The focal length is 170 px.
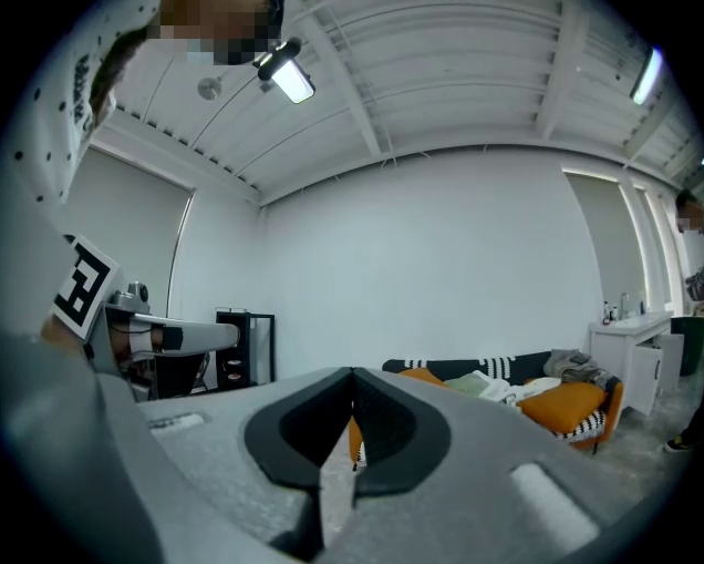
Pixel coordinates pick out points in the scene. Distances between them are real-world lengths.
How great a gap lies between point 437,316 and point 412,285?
33.1 cm

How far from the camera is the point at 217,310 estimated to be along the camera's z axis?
58.01 inches

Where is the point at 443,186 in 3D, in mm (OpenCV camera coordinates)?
(892, -937, 1389)

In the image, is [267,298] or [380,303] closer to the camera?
[380,303]

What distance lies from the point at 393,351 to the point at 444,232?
1.131 meters

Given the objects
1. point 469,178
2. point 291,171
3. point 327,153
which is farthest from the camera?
point 291,171

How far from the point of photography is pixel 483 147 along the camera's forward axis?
4.043 feet

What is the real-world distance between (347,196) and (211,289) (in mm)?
1930

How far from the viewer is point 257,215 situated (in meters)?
2.317

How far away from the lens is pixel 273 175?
1940 millimetres

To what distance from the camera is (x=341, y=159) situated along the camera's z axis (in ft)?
5.579

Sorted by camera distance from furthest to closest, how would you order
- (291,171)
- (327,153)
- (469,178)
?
1. (291,171)
2. (327,153)
3. (469,178)

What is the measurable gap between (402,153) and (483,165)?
860 mm

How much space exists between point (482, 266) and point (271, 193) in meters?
2.699

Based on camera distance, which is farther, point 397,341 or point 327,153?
point 327,153

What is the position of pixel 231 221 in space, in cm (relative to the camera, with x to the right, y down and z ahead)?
(-163.8, -83.1, 193.2)

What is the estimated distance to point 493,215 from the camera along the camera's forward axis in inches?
45.92

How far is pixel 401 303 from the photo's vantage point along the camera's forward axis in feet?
4.537

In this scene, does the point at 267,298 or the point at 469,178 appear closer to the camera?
the point at 469,178

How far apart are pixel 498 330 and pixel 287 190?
9.127 feet

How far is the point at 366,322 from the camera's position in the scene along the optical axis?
1466 millimetres

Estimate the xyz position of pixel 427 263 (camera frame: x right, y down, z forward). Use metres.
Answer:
(0.647, -0.162, 1.349)

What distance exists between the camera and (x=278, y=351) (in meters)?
1.815
